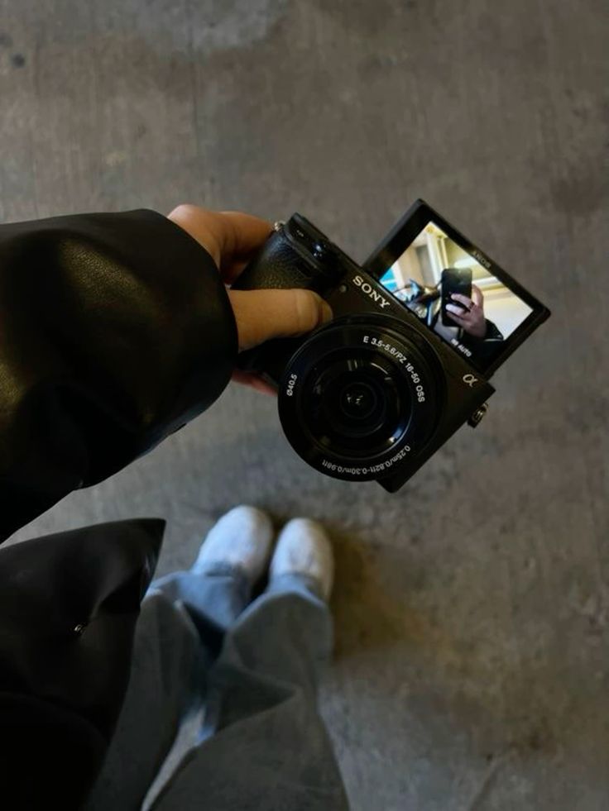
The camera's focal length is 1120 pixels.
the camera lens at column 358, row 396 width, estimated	6.3 centimeters
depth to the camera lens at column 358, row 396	46.3 centimeters
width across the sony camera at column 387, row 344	11.6 centimeters
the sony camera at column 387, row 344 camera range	44.7 centimeters
